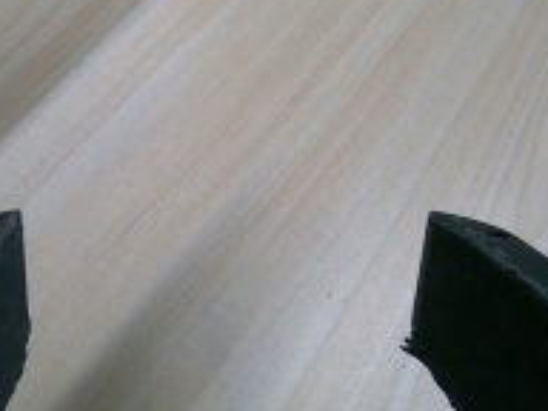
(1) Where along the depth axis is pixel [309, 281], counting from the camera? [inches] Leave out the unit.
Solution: 6.8
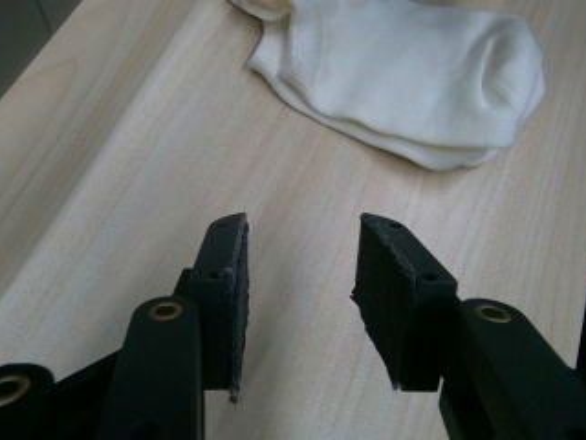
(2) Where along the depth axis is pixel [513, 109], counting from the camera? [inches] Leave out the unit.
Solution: 6.4
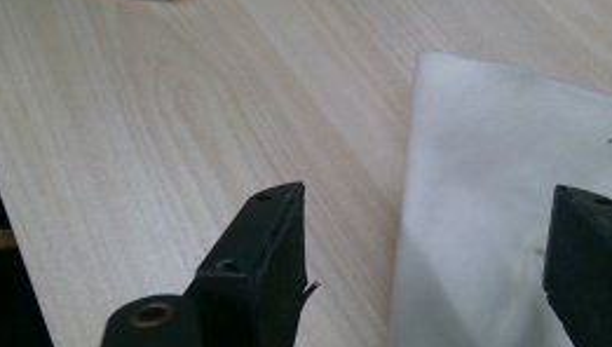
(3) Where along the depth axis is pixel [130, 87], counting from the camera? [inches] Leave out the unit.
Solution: 7.6
